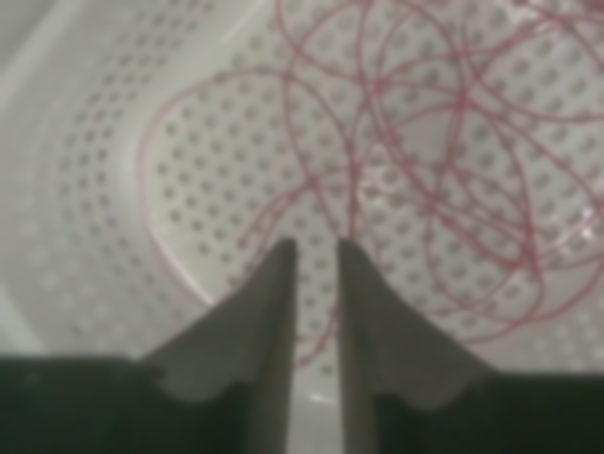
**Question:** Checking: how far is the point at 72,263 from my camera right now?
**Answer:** 287 millimeters.

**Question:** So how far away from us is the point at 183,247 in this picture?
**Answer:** 325 millimeters.

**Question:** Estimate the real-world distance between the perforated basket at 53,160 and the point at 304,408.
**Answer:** 168 millimeters.

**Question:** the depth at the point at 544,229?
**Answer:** 275 millimeters.

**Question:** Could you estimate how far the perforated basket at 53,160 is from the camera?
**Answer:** 273 millimeters.

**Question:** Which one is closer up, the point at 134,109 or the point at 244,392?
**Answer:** The point at 244,392.

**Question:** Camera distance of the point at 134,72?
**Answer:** 277 millimeters.

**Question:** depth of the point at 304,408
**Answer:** 326 millimeters.

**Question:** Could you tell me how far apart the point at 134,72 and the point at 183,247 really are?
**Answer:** 92 millimeters.

